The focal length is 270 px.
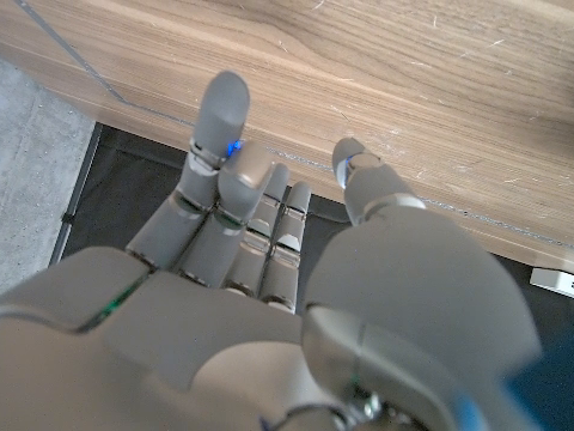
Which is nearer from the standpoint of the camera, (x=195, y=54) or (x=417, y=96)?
(x=417, y=96)

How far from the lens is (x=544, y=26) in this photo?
0.165 metres

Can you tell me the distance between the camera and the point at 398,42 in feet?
0.647

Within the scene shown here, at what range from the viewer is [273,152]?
0.516 meters

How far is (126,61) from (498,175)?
18.78 inches

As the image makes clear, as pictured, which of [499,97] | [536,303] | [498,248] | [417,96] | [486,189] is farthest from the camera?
[536,303]

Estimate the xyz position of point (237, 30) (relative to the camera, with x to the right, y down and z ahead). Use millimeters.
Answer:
(-43, -143, 226)

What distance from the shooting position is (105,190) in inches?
28.17

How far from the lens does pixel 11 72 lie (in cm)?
47.1

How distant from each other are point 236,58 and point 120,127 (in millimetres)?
572

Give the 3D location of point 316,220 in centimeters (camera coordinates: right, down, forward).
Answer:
(7.7, 1.5, 75.4)

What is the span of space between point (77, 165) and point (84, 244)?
0.686ft

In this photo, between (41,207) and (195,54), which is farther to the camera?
(41,207)

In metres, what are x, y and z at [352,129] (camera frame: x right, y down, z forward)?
(0.077, -0.095, 0.338)

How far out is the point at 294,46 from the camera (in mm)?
226

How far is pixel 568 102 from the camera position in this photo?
0.212 meters

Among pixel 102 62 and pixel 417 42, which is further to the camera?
pixel 102 62

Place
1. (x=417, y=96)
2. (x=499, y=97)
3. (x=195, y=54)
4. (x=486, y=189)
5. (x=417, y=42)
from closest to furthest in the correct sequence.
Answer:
(x=417, y=42) < (x=499, y=97) < (x=417, y=96) < (x=195, y=54) < (x=486, y=189)

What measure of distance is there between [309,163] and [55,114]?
2.021ft

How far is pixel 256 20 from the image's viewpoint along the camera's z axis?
211 millimetres

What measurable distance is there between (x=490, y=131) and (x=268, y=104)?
226 mm

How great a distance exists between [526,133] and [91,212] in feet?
2.928

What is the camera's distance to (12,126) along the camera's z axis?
1.640 ft
